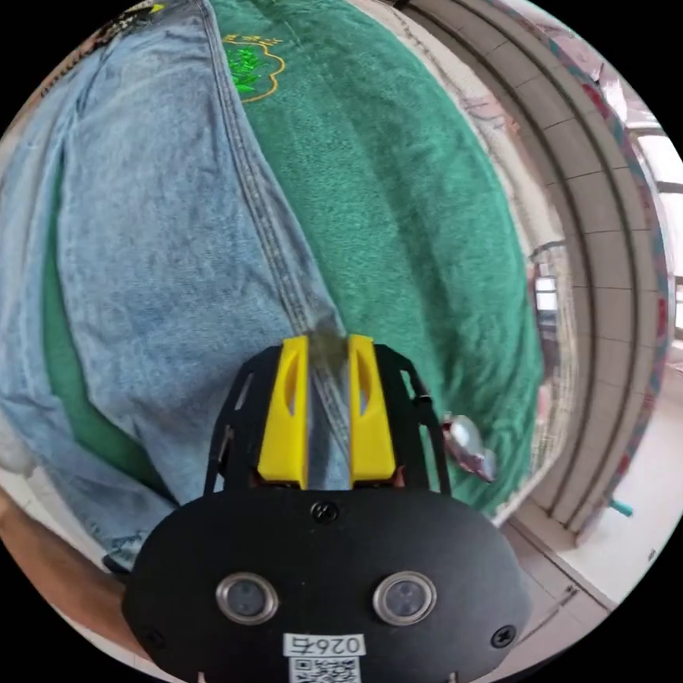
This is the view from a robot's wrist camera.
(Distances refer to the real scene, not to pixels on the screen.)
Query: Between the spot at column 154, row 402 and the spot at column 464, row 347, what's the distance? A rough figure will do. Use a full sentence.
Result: The Euclidean distance from the spot at column 154, row 402 to the spot at column 464, row 347 measures 0.33 meters.
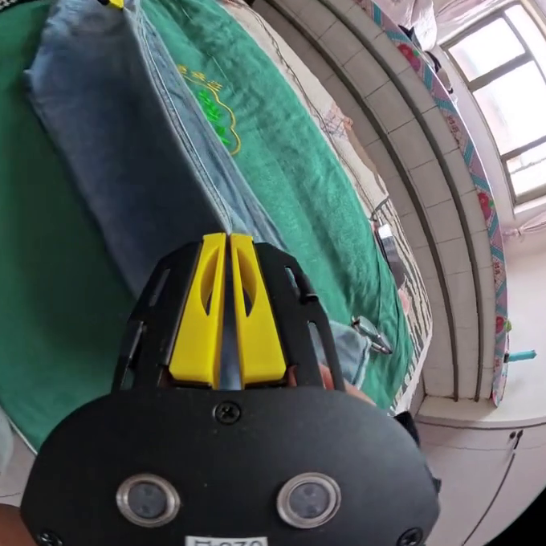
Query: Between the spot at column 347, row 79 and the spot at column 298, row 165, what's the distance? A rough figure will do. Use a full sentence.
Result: The Euclidean distance from the spot at column 347, row 79 to the spot at column 298, row 165 measures 1.15 meters.
